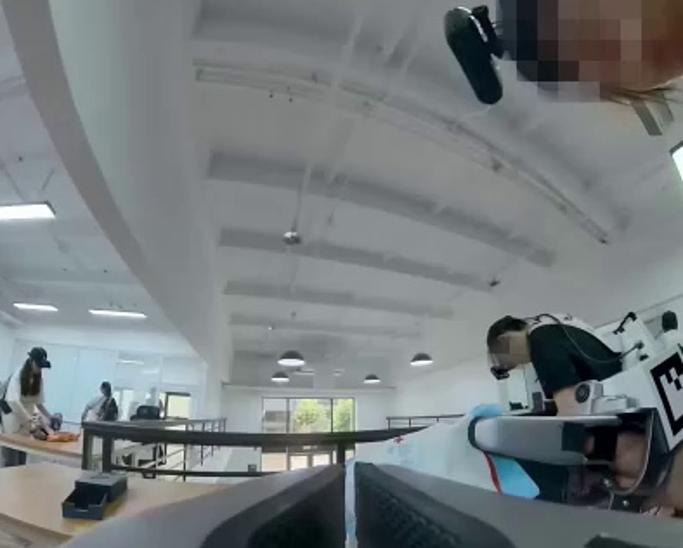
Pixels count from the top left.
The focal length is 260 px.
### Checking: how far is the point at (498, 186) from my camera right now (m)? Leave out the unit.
3.06

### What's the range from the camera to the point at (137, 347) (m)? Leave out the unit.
5.01

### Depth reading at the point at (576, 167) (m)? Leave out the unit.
2.46

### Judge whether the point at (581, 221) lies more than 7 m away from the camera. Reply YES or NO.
NO

